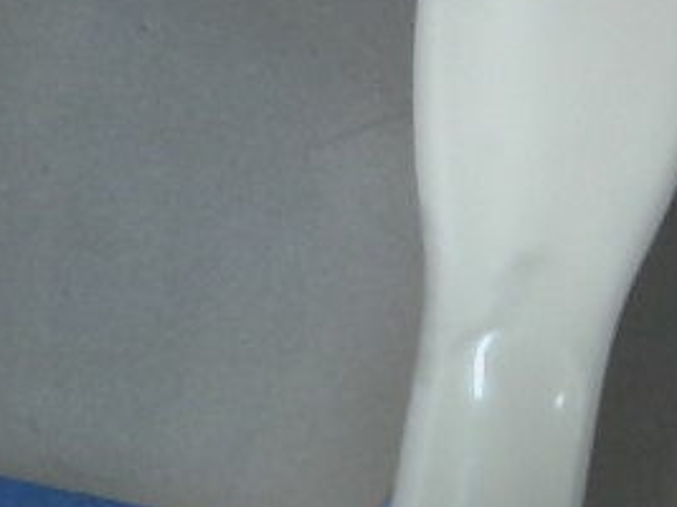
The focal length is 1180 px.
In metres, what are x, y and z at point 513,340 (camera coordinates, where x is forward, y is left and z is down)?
(0.144, -0.022, 0.011)

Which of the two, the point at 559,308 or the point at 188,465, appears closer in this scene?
the point at 559,308

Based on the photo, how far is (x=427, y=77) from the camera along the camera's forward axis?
0.145 metres

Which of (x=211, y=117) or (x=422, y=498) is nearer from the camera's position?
(x=422, y=498)

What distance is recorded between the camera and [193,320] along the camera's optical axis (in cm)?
21.0

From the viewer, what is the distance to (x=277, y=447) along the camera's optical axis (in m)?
0.212

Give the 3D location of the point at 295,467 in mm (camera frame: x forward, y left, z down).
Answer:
(213, 8, 39)

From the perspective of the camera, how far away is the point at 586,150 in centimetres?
14.3

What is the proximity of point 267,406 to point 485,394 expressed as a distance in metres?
0.075

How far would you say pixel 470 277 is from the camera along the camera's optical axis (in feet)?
0.477

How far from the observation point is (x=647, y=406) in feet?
0.663

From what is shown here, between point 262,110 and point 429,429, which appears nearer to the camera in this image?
point 429,429

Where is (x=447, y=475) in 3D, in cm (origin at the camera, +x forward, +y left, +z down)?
(14.5, -1.4, 2.8)

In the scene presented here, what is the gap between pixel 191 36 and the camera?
0.201 m

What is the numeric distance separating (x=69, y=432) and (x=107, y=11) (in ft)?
0.246

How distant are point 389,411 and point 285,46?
6.5 centimetres

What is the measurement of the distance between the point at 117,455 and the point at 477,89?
0.357ft

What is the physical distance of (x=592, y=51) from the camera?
0.140 m

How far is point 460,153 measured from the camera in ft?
0.474

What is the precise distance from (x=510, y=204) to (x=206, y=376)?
86 millimetres

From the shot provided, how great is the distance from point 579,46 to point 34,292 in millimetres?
114
